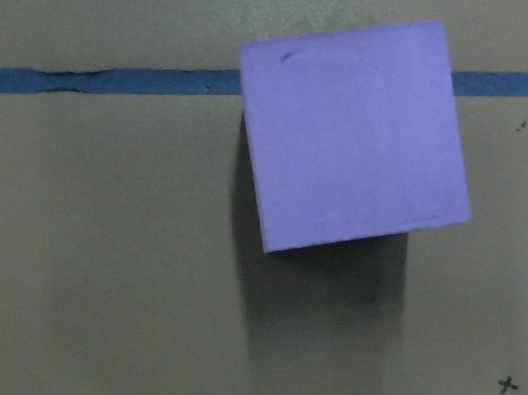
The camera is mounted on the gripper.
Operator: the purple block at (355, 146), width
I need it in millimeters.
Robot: 60 millimeters.
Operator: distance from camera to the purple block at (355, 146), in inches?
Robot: 5.8 inches.
